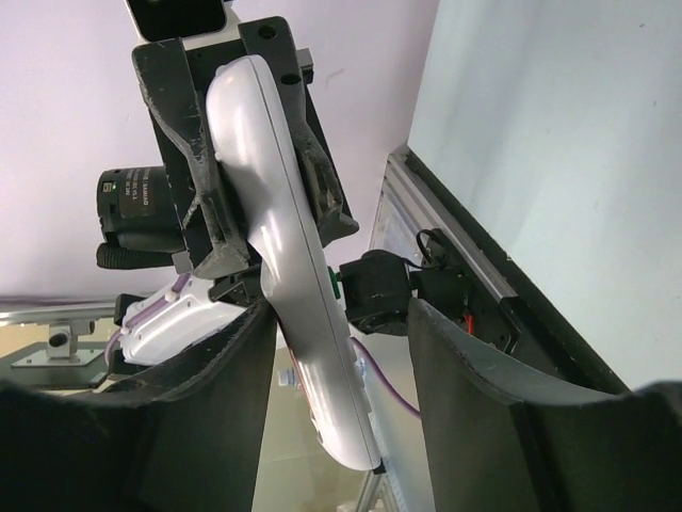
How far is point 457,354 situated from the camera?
0.092 metres

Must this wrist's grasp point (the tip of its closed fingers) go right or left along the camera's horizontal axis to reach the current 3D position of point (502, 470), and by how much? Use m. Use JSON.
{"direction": "right", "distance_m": 0.025}

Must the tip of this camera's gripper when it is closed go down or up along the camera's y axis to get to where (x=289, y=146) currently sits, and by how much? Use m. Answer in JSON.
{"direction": "up", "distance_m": 0.046}

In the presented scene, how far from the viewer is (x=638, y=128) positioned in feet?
0.931

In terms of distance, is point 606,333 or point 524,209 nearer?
point 606,333

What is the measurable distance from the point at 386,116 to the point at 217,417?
0.642 meters

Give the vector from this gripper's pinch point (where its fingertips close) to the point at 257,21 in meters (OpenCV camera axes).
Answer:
(-0.037, -0.119, 0.029)

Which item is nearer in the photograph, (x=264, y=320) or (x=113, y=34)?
(x=264, y=320)

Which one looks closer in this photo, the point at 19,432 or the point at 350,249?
the point at 19,432

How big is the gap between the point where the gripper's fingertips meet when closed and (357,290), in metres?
0.292

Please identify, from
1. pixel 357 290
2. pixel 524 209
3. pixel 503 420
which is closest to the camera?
pixel 503 420

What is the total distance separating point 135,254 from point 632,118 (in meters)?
0.347

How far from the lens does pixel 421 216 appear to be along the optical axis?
60.4 centimetres

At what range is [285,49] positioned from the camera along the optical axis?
0.172 m

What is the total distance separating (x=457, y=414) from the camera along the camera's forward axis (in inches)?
3.37

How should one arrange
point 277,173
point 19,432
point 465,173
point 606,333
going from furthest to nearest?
1. point 465,173
2. point 606,333
3. point 277,173
4. point 19,432

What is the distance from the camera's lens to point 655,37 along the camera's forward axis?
27.0 centimetres

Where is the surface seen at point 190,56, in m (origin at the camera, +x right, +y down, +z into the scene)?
(-0.069, -0.090, 0.183)

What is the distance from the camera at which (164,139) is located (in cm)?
17.4

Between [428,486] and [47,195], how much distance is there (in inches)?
28.29

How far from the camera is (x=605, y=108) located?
30.8cm

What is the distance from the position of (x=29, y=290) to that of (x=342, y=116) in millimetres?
613

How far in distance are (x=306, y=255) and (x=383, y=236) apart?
64.9 centimetres

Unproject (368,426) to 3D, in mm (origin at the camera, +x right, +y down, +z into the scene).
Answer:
(8, 57, 141)

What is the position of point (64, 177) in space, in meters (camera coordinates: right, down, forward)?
(-0.416, -0.120, 0.609)

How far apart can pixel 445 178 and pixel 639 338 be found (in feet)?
1.007

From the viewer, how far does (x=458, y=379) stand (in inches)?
3.34
